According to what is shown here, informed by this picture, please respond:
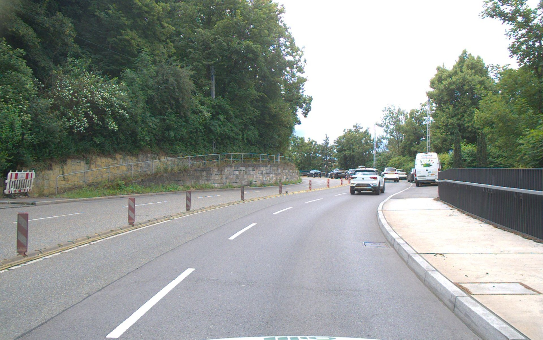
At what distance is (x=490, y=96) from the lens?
15.7 meters

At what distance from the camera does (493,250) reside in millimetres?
7718

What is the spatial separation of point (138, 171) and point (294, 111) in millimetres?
29009

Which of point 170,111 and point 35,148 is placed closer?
point 35,148

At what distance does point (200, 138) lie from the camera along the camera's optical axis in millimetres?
34480

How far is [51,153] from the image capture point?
22.4 meters

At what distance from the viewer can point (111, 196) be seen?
21.9m

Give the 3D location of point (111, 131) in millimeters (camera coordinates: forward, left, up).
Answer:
(25651, 9243, 1894)

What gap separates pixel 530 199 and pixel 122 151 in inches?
906

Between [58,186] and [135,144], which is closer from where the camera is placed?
[58,186]

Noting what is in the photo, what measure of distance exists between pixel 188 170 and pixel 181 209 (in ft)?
45.3

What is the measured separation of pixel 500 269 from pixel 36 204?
1597 cm

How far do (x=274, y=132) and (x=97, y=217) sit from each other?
3552 centimetres

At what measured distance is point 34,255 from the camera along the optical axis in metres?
7.38

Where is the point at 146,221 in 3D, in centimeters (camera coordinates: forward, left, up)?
(1290, 367, -146)

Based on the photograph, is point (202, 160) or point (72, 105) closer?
point (72, 105)

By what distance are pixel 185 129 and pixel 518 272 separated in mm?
27531

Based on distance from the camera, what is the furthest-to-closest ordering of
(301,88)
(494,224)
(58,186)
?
(301,88)
(58,186)
(494,224)

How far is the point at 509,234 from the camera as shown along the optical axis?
9533 millimetres

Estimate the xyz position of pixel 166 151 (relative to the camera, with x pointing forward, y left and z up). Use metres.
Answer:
(31.17, 7.47, 1.02)

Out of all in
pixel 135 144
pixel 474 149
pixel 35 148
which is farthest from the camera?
pixel 474 149

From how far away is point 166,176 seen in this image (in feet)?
92.8

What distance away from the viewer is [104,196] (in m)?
21.7
